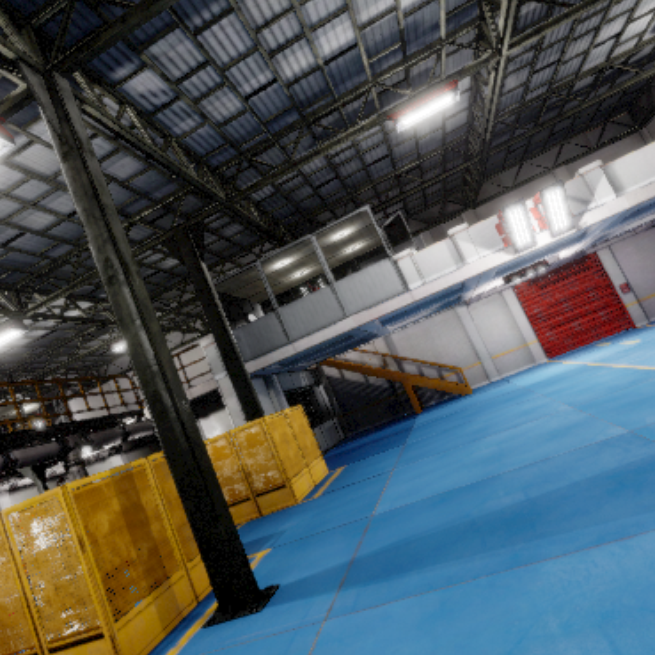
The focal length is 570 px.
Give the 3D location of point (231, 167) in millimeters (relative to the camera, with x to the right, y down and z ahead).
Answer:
(-2848, -4608, 16130)

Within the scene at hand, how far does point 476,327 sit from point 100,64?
22.6m

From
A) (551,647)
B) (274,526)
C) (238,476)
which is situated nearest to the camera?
(551,647)

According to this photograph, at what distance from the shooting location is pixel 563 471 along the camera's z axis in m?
8.20

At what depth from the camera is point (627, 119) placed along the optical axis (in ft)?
92.9

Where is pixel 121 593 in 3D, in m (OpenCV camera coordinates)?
(-2.55, 3.27, 6.65)

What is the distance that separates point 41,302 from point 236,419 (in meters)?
7.26

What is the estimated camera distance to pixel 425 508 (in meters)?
8.88

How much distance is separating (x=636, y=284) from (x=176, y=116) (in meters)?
23.0

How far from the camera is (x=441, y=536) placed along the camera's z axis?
23.6 feet

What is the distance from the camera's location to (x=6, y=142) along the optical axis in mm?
8325

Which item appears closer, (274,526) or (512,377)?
(274,526)

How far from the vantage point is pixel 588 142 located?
28.6 metres

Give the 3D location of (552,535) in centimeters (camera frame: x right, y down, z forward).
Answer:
(214, 203, 599)

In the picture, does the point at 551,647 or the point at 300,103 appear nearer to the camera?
the point at 551,647

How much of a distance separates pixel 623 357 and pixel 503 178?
1349cm

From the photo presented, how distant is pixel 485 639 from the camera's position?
436 centimetres

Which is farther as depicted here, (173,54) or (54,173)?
(54,173)

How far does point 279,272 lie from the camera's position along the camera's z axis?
21359 millimetres

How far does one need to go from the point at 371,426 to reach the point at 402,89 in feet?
61.1

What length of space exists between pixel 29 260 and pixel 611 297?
24765 mm

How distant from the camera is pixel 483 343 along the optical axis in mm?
28893

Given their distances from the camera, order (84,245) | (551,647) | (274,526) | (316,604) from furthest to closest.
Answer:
(84,245)
(274,526)
(316,604)
(551,647)
